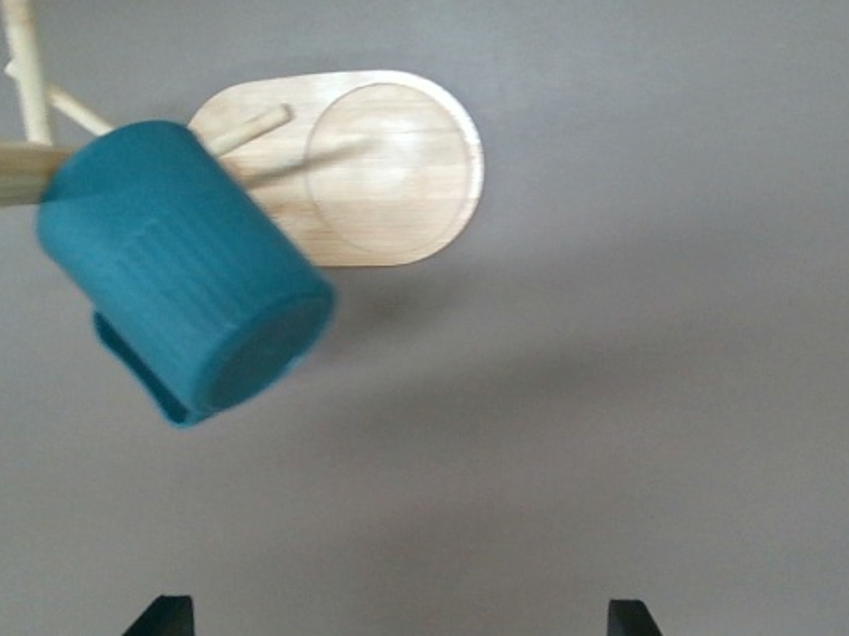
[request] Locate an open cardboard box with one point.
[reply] not in this picture
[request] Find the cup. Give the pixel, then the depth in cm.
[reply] (185, 268), 25.6 cm
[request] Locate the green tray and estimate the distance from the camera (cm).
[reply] can't see any green tray
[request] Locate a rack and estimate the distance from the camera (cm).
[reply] (380, 168), 50.2 cm
